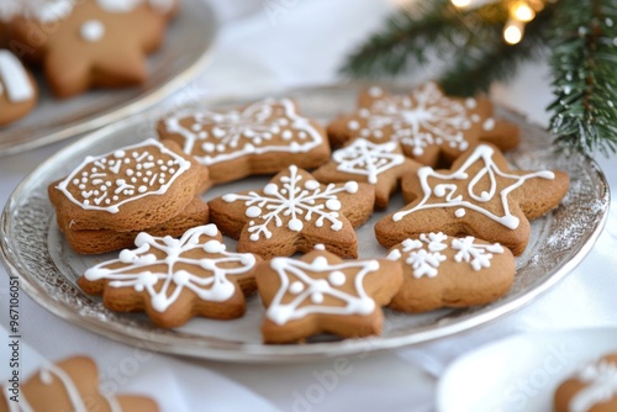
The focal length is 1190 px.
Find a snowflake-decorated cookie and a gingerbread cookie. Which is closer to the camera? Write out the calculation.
Snowflake-decorated cookie: pixel (425, 123), depth ≈ 56.5 cm
Gingerbread cookie: pixel (474, 201), depth ≈ 50.2 cm
Depths: 50.2 < 56.5
Answer: gingerbread cookie
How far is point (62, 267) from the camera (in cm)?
49.4
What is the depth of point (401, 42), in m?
0.64
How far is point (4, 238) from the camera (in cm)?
49.6
